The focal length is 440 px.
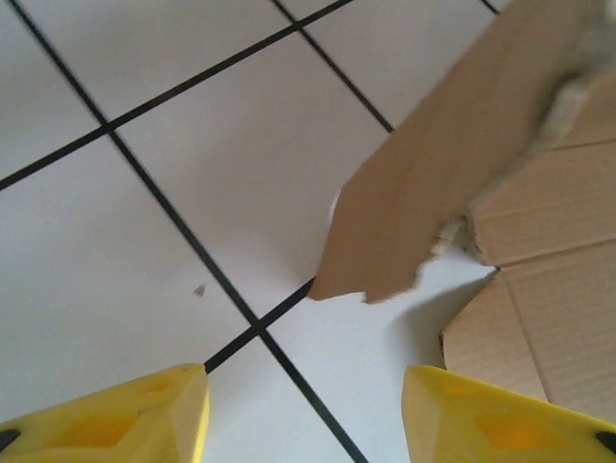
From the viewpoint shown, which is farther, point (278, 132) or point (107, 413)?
point (278, 132)

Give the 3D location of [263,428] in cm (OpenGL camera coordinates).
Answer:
(-1.5, -6.8, -15.0)

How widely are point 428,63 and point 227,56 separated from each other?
9.7 cm

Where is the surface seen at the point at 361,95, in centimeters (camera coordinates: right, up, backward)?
(2.5, 6.3, -20.0)

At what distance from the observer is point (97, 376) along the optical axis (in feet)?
0.477

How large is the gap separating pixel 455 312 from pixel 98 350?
0.135 metres

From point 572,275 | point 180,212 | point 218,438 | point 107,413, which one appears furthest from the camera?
point 572,275

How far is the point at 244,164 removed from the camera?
179 millimetres

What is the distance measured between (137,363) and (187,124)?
0.096 metres

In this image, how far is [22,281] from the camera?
150mm

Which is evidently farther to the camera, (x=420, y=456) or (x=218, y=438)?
(x=218, y=438)

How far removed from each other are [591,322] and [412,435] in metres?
0.139

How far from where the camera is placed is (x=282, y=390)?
155 mm

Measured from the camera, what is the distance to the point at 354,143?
0.192 metres

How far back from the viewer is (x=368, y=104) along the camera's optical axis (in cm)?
19.9

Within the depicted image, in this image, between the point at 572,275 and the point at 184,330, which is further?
the point at 572,275

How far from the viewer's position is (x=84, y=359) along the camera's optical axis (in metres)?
0.146

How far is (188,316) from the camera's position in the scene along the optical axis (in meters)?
0.157

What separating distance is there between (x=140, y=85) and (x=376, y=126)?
0.104 meters

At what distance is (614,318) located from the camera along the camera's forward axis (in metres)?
0.188

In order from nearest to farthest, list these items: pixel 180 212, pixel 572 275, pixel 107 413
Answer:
1. pixel 107 413
2. pixel 180 212
3. pixel 572 275

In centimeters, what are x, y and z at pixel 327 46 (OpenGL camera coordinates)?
(0.9, 8.7, -20.5)

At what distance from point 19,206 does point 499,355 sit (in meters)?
0.192
